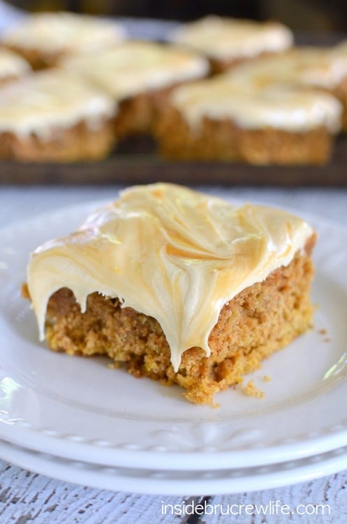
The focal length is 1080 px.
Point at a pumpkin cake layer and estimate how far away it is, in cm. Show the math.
Pixel: (248, 124)
Endpoints: (157, 121), (340, 125)
Apparent size = sqrt((340 - 157)^2 + (125 - 121)^2) = 183 px
Physical size: about 8.4 cm
Depth = focal length * physical size / apparent size = 1080 * 8.4 / 183 = 49.6 cm
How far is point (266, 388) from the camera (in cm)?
31.0
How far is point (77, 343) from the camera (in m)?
0.325
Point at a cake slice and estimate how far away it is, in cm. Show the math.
Pixel: (176, 286)
Endpoints: (24, 290), (308, 284)
Apparent size = sqrt((308 - 24)^2 + (290 - 284)^2) = 284 px
Physical size: about 8.4 cm
Depth = focal length * physical size / apparent size = 1080 * 8.4 / 284 = 31.9 cm
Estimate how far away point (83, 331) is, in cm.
32.6
